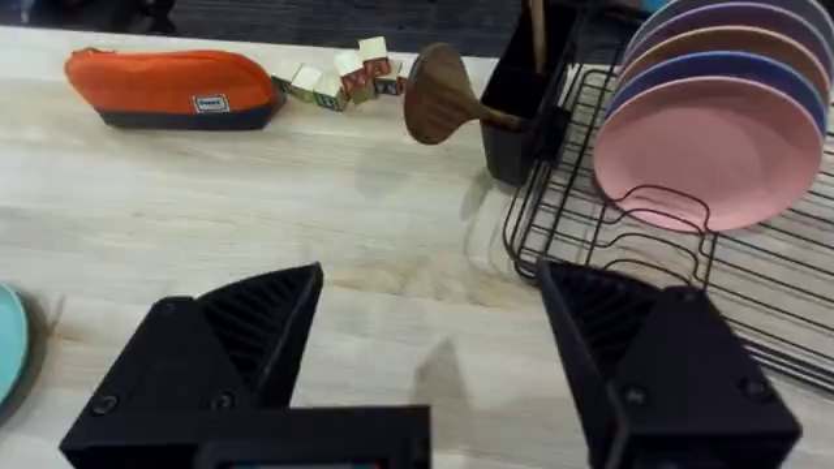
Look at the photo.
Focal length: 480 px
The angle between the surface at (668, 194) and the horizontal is 65°.
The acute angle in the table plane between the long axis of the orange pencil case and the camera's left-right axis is 5°.
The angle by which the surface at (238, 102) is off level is 72°.
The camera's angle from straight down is 23°.
